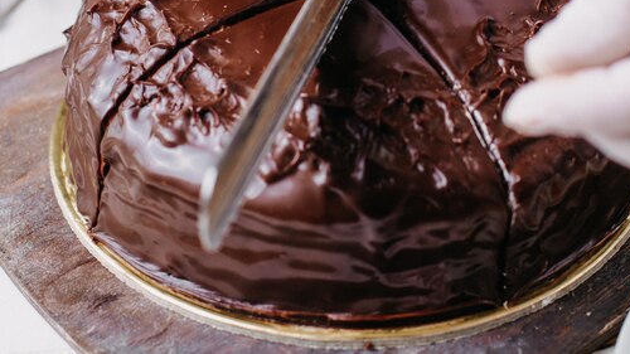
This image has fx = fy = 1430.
Operator: Tell me the distance from the viewpoint to the gold cake board @ (332, 333). Tell me briefly.
Robot: I'd estimate 56.6 cm.
Operator: Range to the chocolate cake @ (360, 121)? Tell me briefly.
Robot: Close to 55.7 cm.
Operator: Estimate the distance that separates the chocolate cake @ (360, 121) and the gold cake board @ (332, 333). Tell me briefly.
Robot: ~8.6 cm
